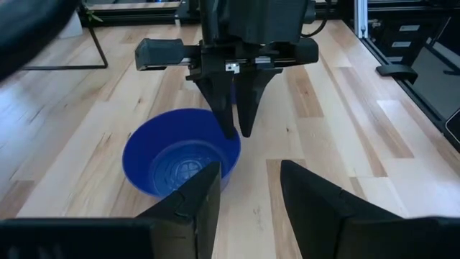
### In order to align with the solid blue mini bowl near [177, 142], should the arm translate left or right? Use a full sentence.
For alignment with the solid blue mini bowl near [177, 142], the direction of travel is left.

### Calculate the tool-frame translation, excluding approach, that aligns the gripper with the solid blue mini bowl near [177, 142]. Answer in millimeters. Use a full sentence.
The alignment correction needed for the solid blue mini bowl near [177, 142] in gripper coordinates is 76 millimeters to the left and 54 millimeters down.

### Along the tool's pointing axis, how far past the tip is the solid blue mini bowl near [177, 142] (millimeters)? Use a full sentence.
To be level with the solid blue mini bowl near [177, 142], the gripper must still advance 166 millimeters.

